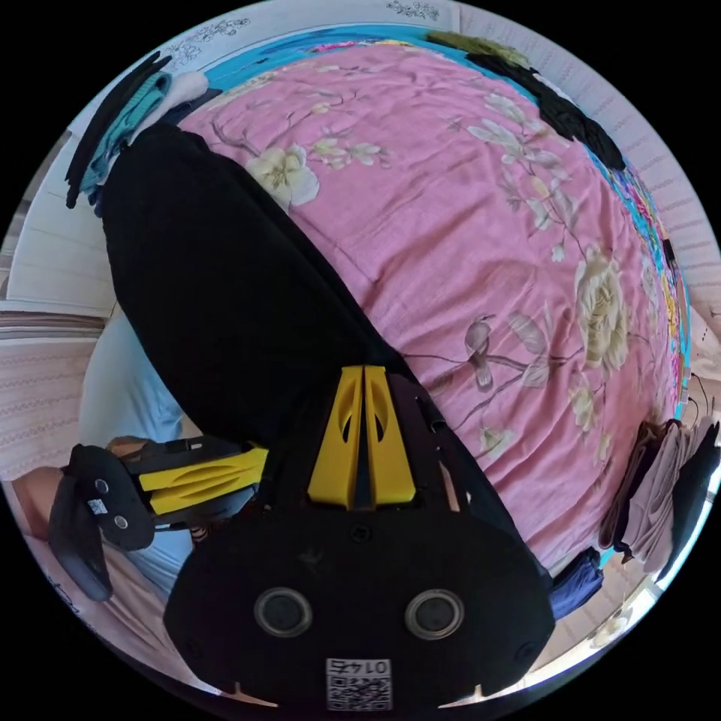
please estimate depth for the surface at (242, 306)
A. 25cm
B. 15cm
B
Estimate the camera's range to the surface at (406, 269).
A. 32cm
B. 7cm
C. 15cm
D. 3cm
C
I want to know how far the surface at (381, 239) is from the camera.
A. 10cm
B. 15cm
B
